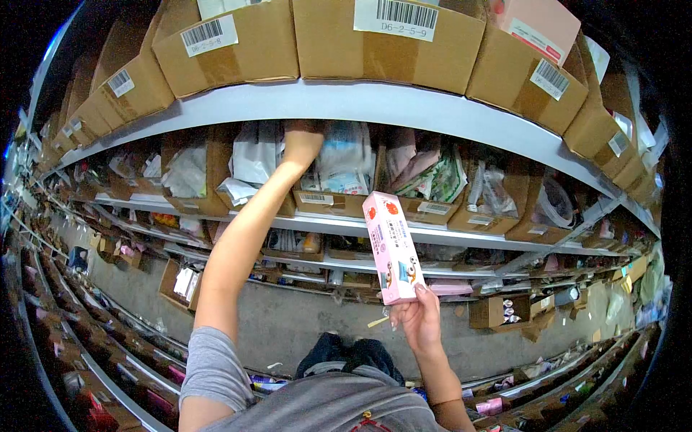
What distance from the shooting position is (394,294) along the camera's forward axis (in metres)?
0.26

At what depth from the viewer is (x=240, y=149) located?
370mm

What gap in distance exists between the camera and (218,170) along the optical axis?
1.219 feet

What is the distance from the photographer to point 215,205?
39.0cm

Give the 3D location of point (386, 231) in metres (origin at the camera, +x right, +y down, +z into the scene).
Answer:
(0.063, 0.010, 0.299)

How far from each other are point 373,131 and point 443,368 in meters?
0.39

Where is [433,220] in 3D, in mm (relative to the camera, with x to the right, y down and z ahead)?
(187, -7, 418)

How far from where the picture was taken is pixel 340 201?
0.39m

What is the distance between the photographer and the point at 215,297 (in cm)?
23.4

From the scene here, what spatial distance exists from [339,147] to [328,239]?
0.36 m

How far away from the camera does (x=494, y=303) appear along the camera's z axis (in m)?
1.09

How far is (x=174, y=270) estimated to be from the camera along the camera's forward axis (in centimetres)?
126.8

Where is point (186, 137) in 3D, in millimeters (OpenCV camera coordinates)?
(-350, -198, 384)

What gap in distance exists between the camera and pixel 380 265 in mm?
294
